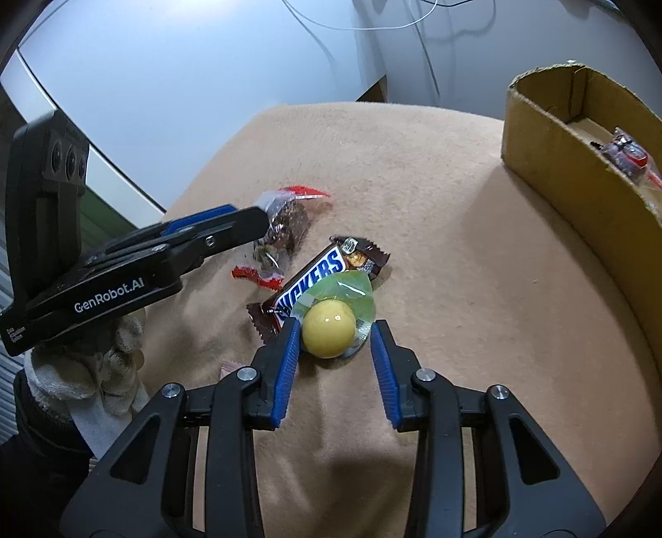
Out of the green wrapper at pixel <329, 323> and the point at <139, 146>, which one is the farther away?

point at <139, 146>

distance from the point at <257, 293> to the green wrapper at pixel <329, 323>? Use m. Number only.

0.071

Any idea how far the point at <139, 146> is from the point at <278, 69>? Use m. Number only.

0.260

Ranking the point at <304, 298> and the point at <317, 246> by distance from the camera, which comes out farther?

point at <317, 246>

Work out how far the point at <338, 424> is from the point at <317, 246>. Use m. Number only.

0.108

